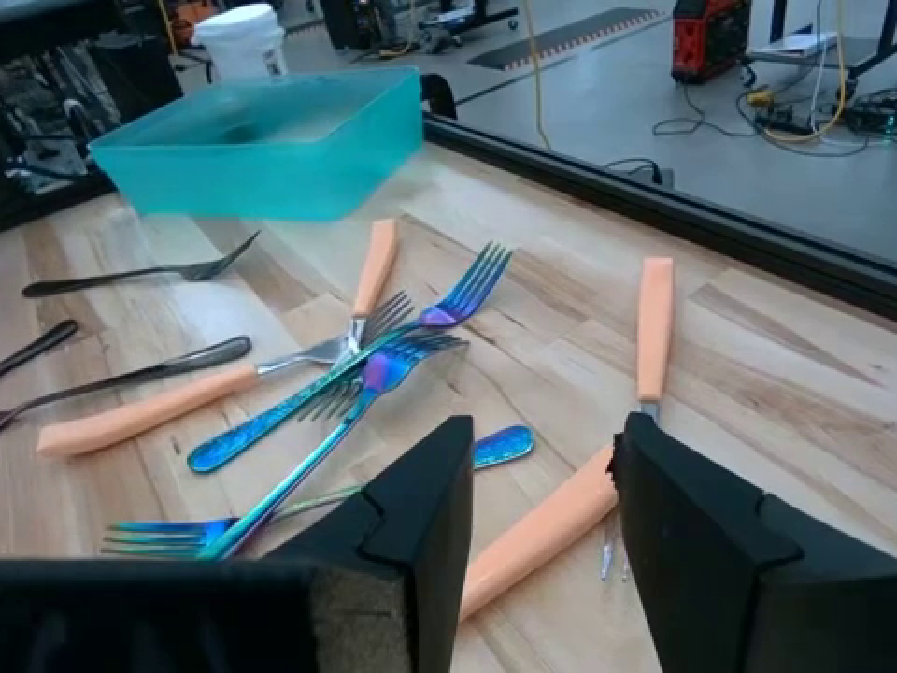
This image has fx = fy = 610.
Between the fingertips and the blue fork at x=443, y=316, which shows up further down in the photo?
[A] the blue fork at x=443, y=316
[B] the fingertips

[B] the fingertips

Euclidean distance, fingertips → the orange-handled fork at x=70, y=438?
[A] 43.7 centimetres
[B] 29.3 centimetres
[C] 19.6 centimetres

[B] 29.3 centimetres

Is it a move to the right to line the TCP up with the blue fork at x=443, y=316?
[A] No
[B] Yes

[A] No

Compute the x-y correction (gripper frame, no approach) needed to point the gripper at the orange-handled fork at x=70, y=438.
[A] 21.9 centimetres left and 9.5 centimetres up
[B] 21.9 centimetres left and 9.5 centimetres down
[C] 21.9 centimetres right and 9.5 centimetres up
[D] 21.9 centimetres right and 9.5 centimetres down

[B] 21.9 centimetres left and 9.5 centimetres down

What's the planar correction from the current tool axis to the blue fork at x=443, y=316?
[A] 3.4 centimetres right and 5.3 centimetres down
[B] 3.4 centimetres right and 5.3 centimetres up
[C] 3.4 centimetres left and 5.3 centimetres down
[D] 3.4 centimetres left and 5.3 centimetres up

[C] 3.4 centimetres left and 5.3 centimetres down

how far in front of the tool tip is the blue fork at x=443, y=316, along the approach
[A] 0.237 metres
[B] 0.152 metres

[A] 0.237 metres

